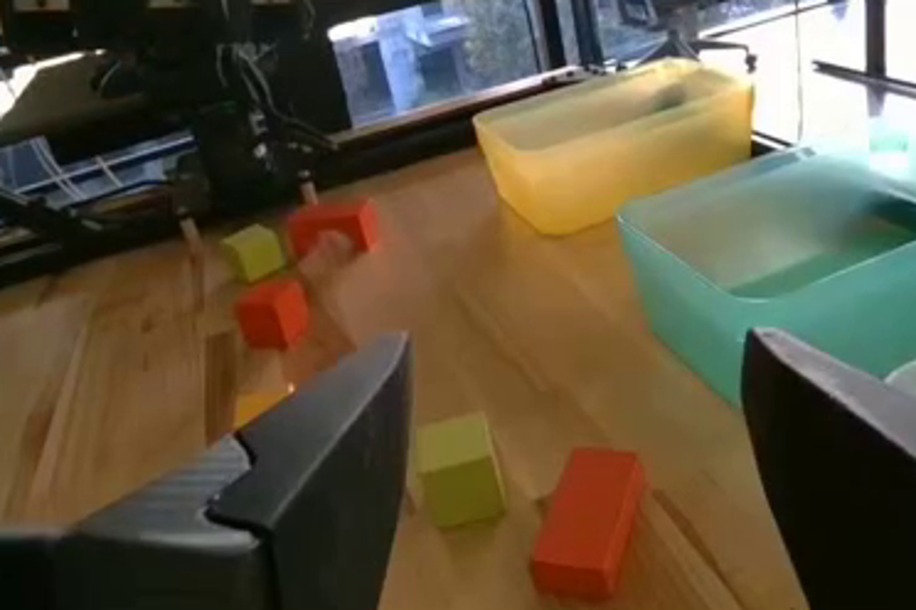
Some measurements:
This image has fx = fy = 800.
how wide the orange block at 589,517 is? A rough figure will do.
approximately 0.03m

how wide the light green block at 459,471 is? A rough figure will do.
approximately 0.03m

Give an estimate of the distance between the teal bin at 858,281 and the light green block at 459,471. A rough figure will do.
approximately 0.18m

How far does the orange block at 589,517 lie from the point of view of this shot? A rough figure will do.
approximately 0.30m

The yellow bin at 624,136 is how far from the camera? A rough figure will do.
approximately 0.54m

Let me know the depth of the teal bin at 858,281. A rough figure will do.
approximately 0.32m

